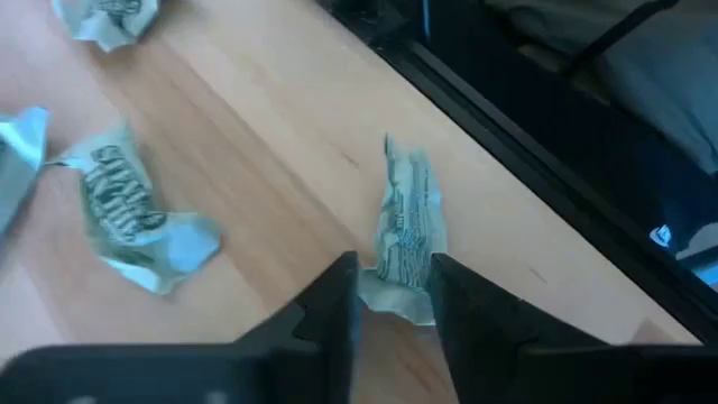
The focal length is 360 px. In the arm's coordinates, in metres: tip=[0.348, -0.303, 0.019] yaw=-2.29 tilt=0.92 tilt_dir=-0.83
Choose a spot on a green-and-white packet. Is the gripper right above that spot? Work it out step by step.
Green-and-white packet: pixel (155, 245)
Going straight down, the gripper lands at: (395, 268)
Gap right in the picture ≈ -0.067 m
Gap up in the picture ≈ 0.001 m
Picture right, in the arm's axes = (cos(yaw), sin(yaw)) = (cos(-2.29), sin(-2.29)) = (-0.659, -0.752)
Picture up, in the arm's axes = (-sin(yaw), cos(yaw)) = (0.752, -0.659)
Move = gap right * picture right + gap up * picture up = -0.067 * (-0.659, -0.752) + 0.001 * (0.752, -0.659) = (0.045, 0.050) m
New position = tip + move = (0.348, -0.303) + (0.045, 0.050) = (0.393, -0.253) m
Distance to move = sqrt(0.045^2 + 0.050^2) = 0.067 m
Lined up (within 0.02 m)? 0.067 >= 0.02, so no
